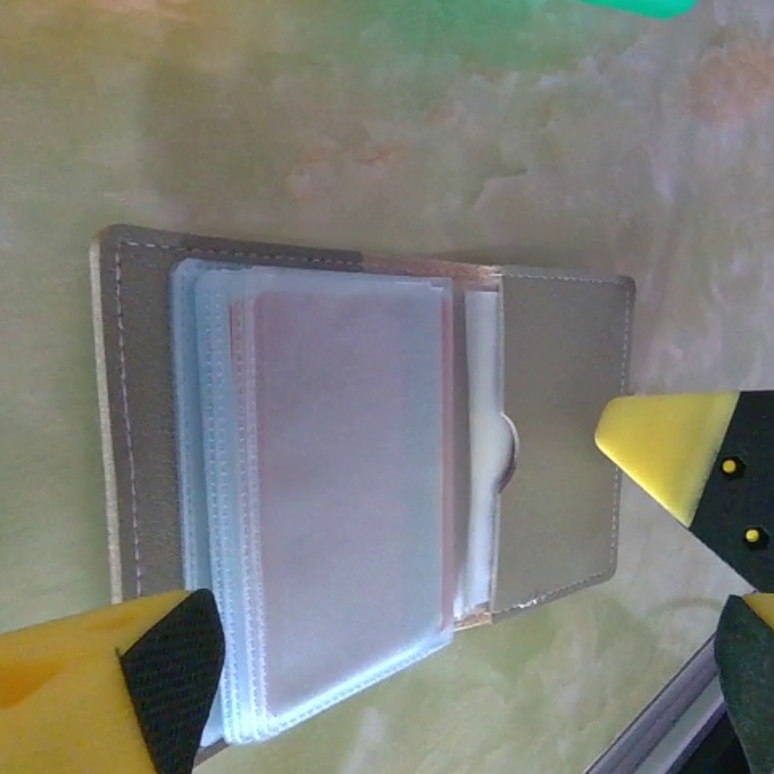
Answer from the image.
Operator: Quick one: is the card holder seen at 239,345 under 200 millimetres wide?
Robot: Yes.
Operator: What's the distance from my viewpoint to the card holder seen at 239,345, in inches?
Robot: 4.7
